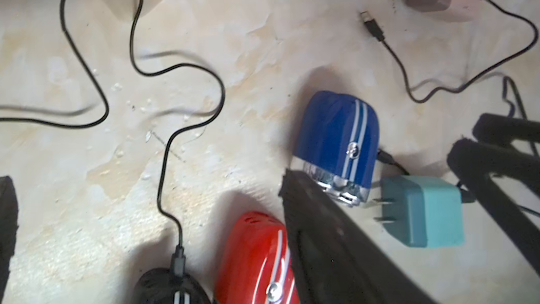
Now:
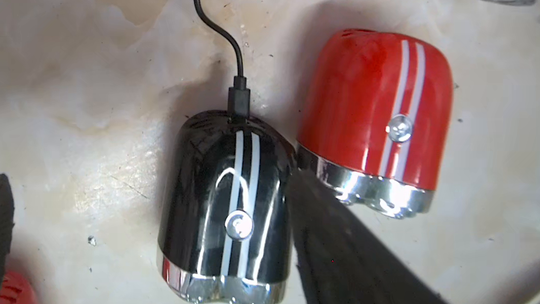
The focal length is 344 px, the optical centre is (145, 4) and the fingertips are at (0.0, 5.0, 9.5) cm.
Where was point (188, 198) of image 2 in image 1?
out of view
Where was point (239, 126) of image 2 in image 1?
[177, 288]
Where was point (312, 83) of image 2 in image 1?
[225, 248]
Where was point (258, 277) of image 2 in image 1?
out of view
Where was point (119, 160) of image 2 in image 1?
out of view
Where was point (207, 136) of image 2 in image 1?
[156, 293]
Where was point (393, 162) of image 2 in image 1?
out of view
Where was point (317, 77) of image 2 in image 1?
[228, 245]
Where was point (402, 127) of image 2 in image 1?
[275, 291]
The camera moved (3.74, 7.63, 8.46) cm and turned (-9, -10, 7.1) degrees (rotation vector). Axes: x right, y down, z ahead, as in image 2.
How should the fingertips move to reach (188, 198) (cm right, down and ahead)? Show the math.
In image 1: out of view, so can't triangulate
Depth by eye ≈ 13.7 cm
Right of the camera ≈ 1.7 cm
Down from the camera ≈ 7.2 cm
Offset = (right, down, depth) - fingertips = (1.7, 7.2, 13.7) - (0.0, 5.0, 9.5) = (1.7, 2.2, 4.2) cm
Between the fingers? no
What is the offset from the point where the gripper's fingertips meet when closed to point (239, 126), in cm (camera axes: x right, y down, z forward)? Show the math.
In image 1: (177, 288)
Lens distortion: small, but non-square pixels can throw off triangulation
Depth by eye ≈ 14.5 cm
Right of the camera ≈ 4.0 cm
Down from the camera ≈ 4.8 cm
Offset = (right, down, depth) - fingertips = (4.0, 4.8, 14.5) - (0.0, 5.0, 9.5) = (4.0, -0.2, 5.0) cm
Between the fingers? no
